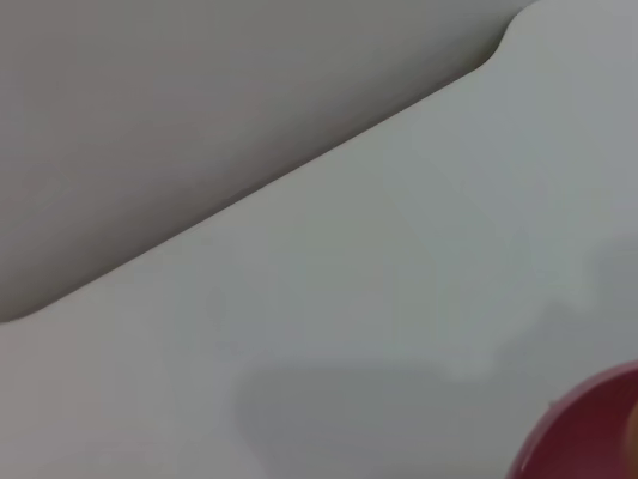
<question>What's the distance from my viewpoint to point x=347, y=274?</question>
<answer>Point x=347, y=274 sits about 38.2 cm away.</answer>
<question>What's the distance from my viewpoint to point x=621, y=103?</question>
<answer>Point x=621, y=103 sits about 42.9 cm away.</answer>
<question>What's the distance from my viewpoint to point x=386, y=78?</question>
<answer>Point x=386, y=78 sits about 45.4 cm away.</answer>
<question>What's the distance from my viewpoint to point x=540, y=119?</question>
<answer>Point x=540, y=119 sits about 42.9 cm away.</answer>
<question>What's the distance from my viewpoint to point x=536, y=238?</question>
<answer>Point x=536, y=238 sits about 38.3 cm away.</answer>
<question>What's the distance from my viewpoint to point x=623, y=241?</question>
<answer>Point x=623, y=241 sits about 37.7 cm away.</answer>
